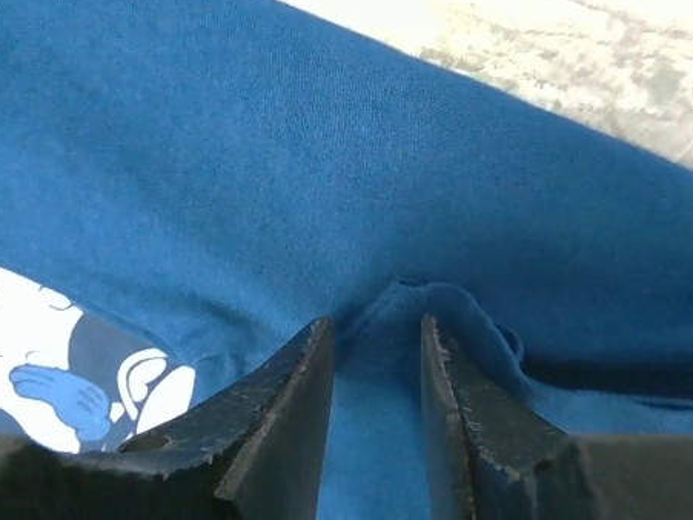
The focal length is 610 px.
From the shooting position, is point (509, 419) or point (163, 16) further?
point (163, 16)

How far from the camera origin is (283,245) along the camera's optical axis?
0.485 ft

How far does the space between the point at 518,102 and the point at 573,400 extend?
0.07 metres

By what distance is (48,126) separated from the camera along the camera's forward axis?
0.14 m

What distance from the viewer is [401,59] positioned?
13.2 cm

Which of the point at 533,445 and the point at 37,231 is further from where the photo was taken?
the point at 37,231

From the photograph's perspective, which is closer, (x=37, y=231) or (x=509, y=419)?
(x=509, y=419)

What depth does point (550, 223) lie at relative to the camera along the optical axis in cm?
13.7

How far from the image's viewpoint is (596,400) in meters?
0.14

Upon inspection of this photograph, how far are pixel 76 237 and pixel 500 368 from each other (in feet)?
0.36

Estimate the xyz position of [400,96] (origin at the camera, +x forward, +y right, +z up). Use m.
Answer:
(0.134, 0.012, 0.036)

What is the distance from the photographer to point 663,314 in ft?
0.46

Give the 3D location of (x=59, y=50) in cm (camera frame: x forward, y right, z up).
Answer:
(13.9, -6.4, 4.7)

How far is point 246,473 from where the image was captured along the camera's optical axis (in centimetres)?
6.7

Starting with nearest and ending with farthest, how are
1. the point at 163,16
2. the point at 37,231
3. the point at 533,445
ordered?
the point at 533,445 → the point at 163,16 → the point at 37,231

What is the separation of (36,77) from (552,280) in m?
0.13

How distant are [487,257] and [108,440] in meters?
0.12

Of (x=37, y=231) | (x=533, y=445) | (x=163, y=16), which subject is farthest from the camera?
(x=37, y=231)

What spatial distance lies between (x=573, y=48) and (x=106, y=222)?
117 mm

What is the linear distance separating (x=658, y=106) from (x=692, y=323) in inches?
2.08

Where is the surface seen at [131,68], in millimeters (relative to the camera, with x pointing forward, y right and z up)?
(139, -48, 43)

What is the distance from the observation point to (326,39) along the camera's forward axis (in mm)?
133

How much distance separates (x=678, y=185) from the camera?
0.436 ft
